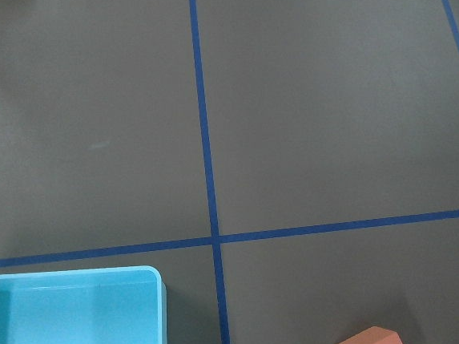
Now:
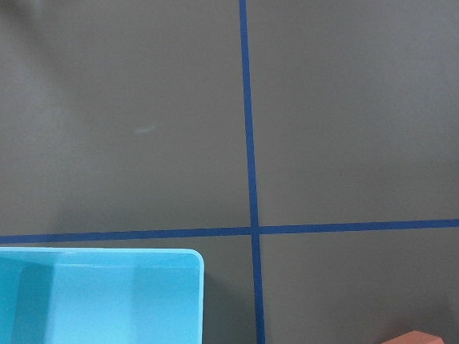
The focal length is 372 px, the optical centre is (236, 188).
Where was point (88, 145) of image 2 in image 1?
[41, 164]
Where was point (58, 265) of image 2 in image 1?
[15, 290]
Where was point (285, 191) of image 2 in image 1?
[243, 198]
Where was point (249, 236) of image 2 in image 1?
[210, 246]
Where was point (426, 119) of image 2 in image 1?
[376, 121]
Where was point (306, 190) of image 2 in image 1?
[264, 196]
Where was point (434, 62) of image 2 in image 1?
[381, 65]
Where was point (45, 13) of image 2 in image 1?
out of view
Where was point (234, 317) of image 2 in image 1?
[198, 328]
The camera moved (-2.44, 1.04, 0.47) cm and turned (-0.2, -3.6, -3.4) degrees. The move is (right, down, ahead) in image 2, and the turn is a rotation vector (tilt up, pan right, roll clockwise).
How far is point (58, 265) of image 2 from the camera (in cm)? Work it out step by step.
Match in image 1: (15, 290)
Lens distortion: small
Corrected for the turn = (15, 290) rotated by (0.2, 3.6, 3.4) degrees = (40, 273)
Disparity in x = 40 - 58 = -18 px
Pixels from centre = 40 - 236 = -196 px
Depth = (focal length × move right - pixels from centre × move ahead) / disparity = (372 × (-2.44) - (-196) × 0.47) / (-18) = (-907.68 - (-92.12)) / (-18) = -815.56 / (-18) = 45.3 cm
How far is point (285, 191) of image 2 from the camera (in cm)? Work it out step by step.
Match in image 1: (243, 198)
Lens distortion: small
Corrected for the turn = (243, 198) rotated by (0.2, 3.6, 3.4) degrees = (266, 198)
Disparity in x = 266 - 285 = -19 px
Pixels from centre = 266 - 236 = 30 px
Depth = (focal length × move right - pixels from centre × move ahead) / disparity = (372 × (-2.44) - 30 × 0.47) / (-19) = (-907.68 - 14.1) / (-19) = -921.78 / (-19) = 48.5 cm
